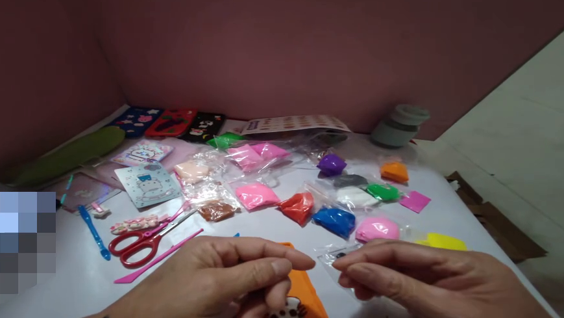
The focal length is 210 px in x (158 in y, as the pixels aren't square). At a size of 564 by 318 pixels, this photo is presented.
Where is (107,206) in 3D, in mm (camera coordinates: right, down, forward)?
(-225, 80, 229)

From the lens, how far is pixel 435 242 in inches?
10.68

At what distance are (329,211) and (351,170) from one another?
0.498 ft

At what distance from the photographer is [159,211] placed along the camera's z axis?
23.8 centimetres

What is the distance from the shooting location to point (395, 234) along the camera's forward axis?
25.2 cm

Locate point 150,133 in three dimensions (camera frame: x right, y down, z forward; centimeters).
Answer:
(-26.0, -6.8, 39.0)

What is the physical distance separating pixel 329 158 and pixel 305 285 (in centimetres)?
26.0

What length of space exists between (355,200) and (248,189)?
0.16 m

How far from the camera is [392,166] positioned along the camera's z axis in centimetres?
40.3

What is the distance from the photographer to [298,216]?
0.27 m

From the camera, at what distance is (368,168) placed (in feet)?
1.36

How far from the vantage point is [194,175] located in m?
0.30

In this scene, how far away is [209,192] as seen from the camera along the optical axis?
278mm

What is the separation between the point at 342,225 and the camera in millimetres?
266

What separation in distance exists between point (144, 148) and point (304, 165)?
0.29 meters

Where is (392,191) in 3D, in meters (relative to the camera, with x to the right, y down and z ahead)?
(0.179, 0.073, 0.358)

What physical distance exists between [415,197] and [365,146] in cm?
17.7
